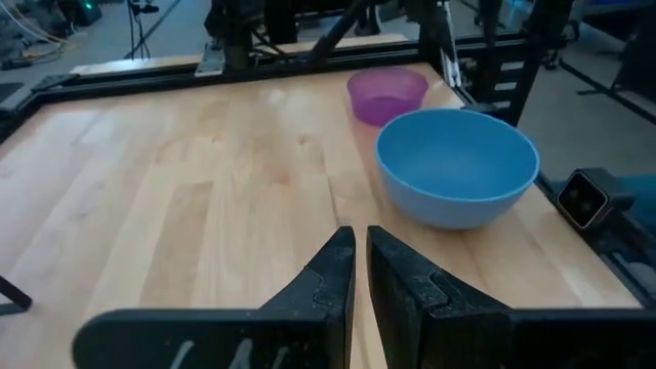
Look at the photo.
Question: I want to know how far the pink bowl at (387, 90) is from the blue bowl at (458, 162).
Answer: around 19.8 cm

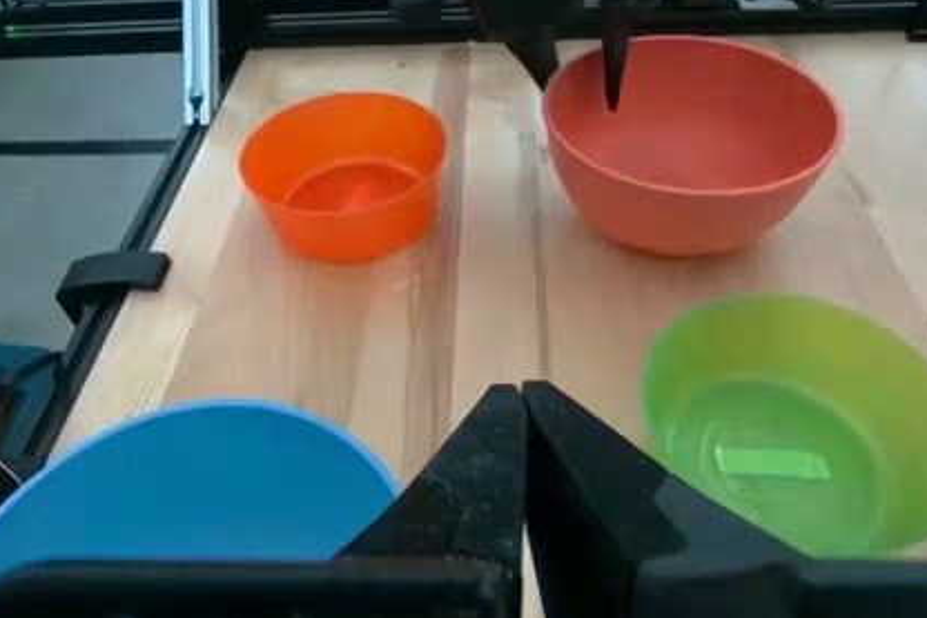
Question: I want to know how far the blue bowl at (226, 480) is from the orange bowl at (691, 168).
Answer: around 30.6 cm

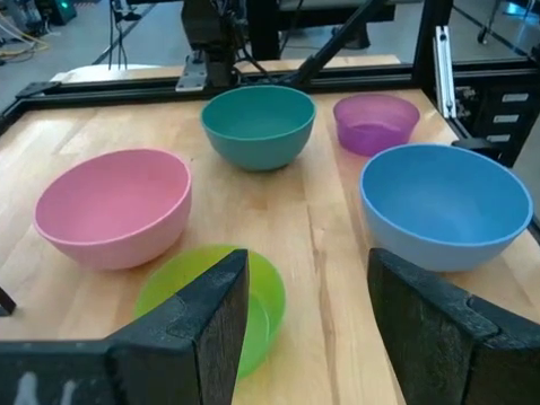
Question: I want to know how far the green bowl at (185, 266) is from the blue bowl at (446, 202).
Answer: around 27.6 cm

